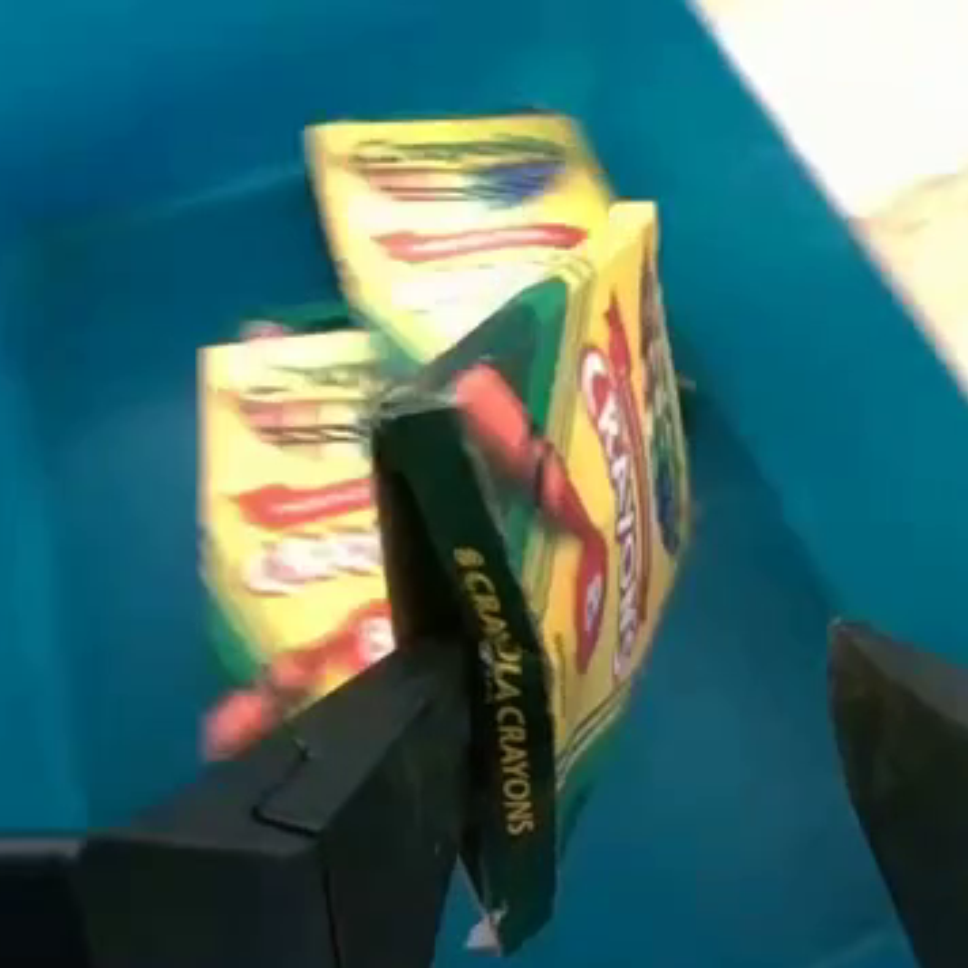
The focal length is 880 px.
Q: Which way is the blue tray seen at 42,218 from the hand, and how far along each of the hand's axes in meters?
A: Left 0.150m / up 0.046m / forward 0.144m.
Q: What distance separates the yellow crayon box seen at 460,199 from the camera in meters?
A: Approx. 0.219m.
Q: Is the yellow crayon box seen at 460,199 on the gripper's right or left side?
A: Left.
